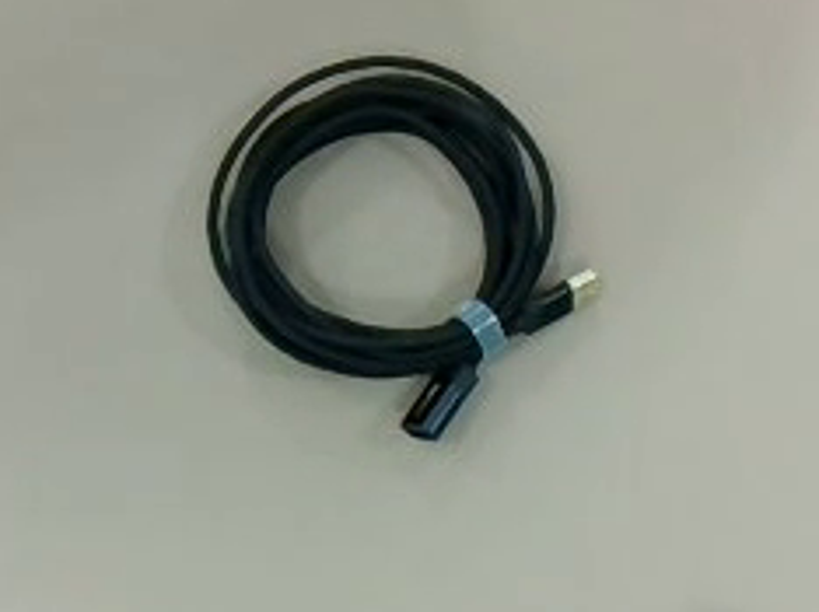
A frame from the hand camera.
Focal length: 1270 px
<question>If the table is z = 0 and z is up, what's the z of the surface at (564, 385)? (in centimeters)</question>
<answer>0.0</answer>
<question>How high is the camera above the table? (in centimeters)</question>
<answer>46.6</answer>
